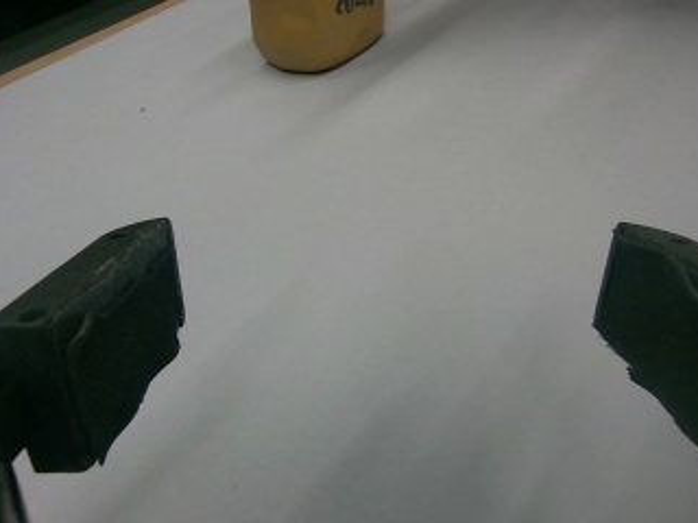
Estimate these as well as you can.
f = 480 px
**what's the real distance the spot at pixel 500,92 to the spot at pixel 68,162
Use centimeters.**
23.3 cm.

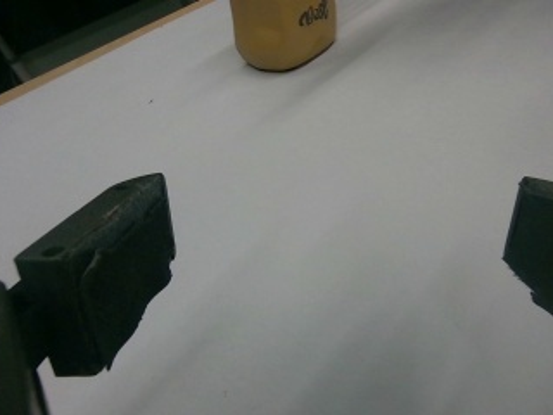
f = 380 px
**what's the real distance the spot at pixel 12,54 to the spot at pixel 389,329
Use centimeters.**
165.9 cm.

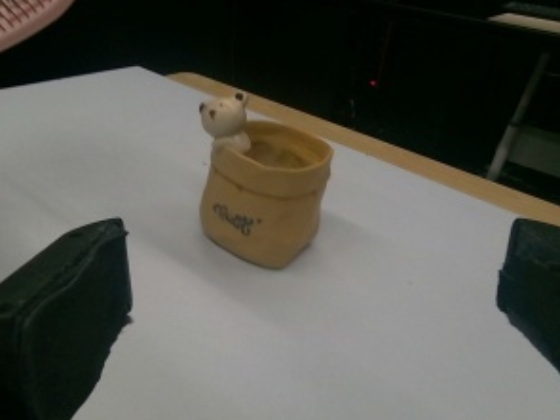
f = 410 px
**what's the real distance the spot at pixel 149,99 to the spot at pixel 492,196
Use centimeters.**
42.1 cm.

